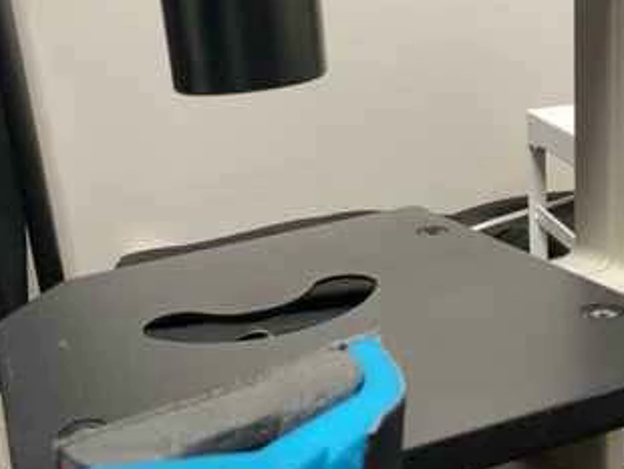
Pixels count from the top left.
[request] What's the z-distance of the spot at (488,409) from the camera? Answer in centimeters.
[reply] It's roughly 23.5 centimeters from the lens.
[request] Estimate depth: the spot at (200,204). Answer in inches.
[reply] Approximately 40.4 inches.
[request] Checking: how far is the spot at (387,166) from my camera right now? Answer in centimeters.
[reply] 102.7 centimeters or so.
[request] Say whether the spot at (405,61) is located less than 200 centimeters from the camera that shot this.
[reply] Yes
